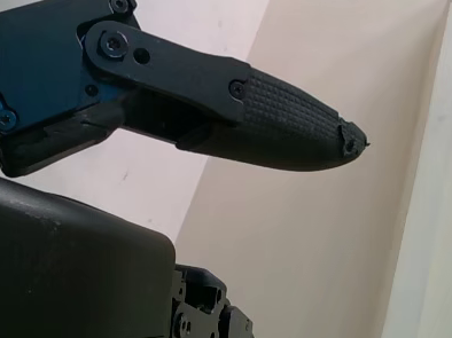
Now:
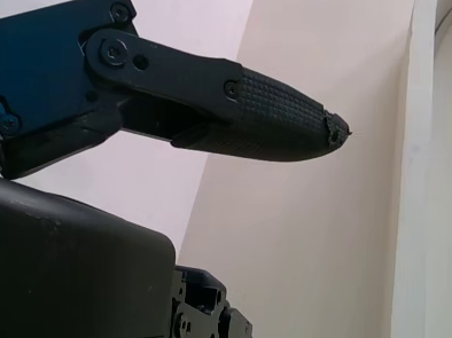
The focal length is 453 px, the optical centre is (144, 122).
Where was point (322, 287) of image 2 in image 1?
[327, 246]
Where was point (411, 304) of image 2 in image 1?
[414, 269]
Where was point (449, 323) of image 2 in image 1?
[448, 290]
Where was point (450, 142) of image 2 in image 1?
out of view
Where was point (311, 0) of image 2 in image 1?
out of view
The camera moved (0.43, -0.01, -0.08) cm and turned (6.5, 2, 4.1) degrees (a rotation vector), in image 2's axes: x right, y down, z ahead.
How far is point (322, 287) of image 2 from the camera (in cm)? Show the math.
Match in image 1: (327, 246)
Lens distortion: small
Corrected for the turn = (327, 246) rotated by (-6.5, -2, -4.1) degrees = (326, 288)
Disparity in x = 326 − 322 = 4 px, too small to triangulate
Depth by eye ≈ 57.5 cm
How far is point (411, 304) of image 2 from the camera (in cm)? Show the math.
Match in image 1: (414, 269)
Lens distortion: small
Corrected for the turn = (414, 269) rotated by (-6.5, -2, -4.1) degrees = (415, 304)
Disparity in x = 415 − 411 = 4 px, too small to triangulate
Depth by eye ≈ 45.4 cm
